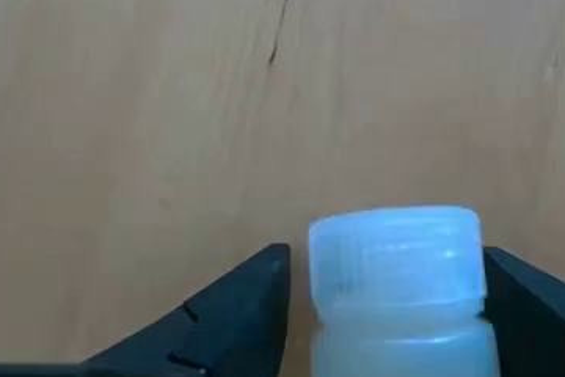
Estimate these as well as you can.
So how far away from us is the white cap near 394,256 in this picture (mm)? Close to 85 mm.
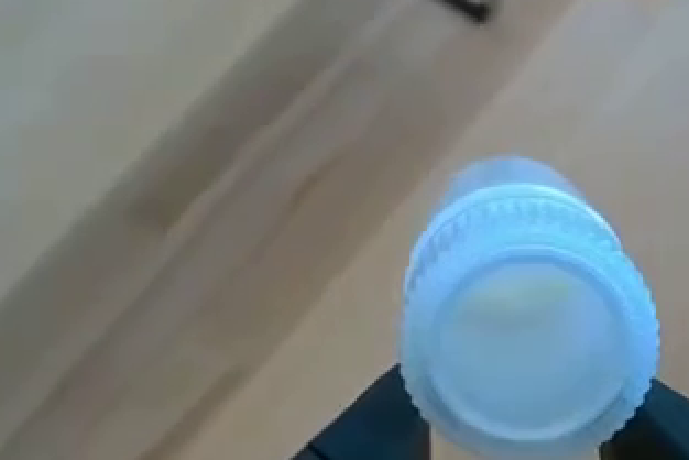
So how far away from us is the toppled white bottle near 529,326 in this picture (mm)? Close to 79 mm.
